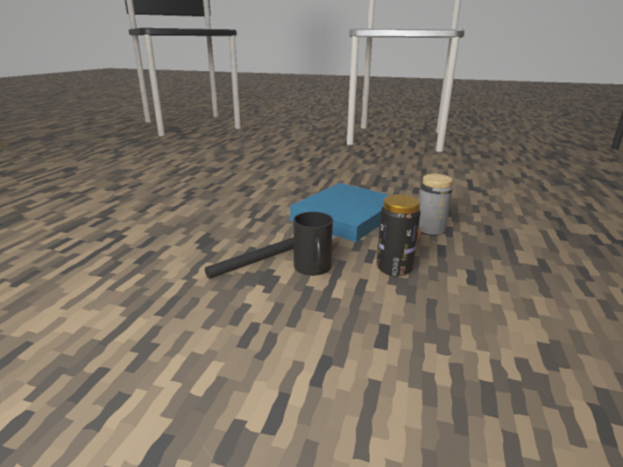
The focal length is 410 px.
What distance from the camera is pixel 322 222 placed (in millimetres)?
825

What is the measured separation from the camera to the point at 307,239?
2.516ft

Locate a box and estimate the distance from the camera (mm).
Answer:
[345,209], 997 mm

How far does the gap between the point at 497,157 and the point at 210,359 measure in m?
1.436

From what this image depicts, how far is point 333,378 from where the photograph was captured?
1.844 ft

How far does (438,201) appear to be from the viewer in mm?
925

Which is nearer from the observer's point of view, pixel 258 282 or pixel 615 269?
pixel 258 282

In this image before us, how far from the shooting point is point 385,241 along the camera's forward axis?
0.775 m

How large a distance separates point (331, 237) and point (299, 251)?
68 millimetres

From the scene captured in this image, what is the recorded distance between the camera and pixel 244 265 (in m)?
0.820

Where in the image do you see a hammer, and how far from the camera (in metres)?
[253,258], 0.825 metres

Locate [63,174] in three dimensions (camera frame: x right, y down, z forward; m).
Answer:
(-0.836, -0.198, 1.356)

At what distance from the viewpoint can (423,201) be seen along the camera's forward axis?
37.17 inches

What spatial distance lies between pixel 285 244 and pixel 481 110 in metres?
2.286

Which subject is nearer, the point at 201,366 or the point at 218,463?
the point at 218,463

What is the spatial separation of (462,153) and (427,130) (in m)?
0.447

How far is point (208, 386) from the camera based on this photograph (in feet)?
1.793

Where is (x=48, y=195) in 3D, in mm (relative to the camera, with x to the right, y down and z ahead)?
(-769, -110, 1178)

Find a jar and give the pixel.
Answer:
(398, 235)

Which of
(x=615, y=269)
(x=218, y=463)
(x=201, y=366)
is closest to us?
(x=218, y=463)

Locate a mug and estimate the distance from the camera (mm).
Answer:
(313, 243), 769 mm
